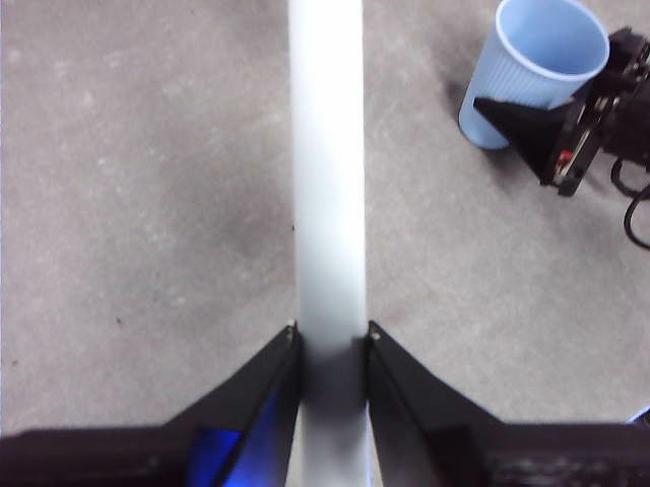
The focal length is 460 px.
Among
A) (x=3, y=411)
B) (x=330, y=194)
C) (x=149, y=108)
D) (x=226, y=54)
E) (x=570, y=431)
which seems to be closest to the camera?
(x=570, y=431)

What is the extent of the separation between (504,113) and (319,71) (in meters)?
0.28

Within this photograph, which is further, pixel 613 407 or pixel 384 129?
pixel 384 129

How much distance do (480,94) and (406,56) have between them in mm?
114

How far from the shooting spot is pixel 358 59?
116 millimetres

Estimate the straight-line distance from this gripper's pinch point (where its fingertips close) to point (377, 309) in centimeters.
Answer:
23.2

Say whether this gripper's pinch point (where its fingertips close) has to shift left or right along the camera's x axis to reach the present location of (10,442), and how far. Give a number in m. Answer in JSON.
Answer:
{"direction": "left", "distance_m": 0.038}

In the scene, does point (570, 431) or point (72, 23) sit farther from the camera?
point (72, 23)

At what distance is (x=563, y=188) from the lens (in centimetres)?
34.9

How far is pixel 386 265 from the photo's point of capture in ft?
1.23

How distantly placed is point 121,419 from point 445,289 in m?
0.26

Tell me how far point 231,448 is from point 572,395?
35.1 centimetres

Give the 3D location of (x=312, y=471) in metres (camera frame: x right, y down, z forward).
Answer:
(-0.005, 0.059, 0.121)

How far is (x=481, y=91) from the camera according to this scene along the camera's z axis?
368 millimetres

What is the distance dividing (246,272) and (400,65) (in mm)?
252

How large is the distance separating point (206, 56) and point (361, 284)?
38.5cm

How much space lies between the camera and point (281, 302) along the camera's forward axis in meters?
0.36

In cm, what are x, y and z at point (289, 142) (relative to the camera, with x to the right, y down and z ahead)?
(-3.8, -9.0, 40.6)

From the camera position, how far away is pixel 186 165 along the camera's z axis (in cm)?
39.0

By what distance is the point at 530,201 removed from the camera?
0.41 m

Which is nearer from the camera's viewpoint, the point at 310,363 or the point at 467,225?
the point at 310,363

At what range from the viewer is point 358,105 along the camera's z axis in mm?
116

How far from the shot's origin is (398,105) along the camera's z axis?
431mm

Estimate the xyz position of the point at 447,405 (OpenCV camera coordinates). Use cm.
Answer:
(2.1, 3.0, 8.5)

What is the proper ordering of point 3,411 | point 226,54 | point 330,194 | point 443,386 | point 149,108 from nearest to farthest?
point 443,386 < point 330,194 < point 3,411 < point 149,108 < point 226,54

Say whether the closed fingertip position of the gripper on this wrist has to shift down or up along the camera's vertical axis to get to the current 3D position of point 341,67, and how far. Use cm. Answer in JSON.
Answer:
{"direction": "up", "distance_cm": 7.0}

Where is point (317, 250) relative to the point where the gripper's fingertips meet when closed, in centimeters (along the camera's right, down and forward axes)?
(-0.4, -2.5, -1.6)
